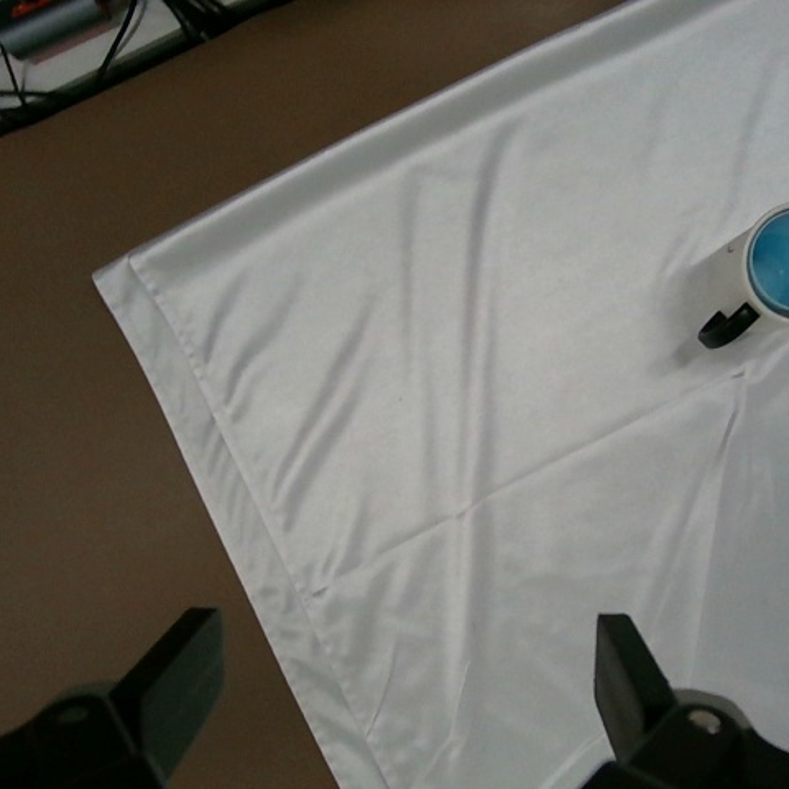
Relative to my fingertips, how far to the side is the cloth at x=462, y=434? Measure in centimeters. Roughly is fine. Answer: 2cm right
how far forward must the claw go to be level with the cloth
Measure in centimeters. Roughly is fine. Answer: 40cm
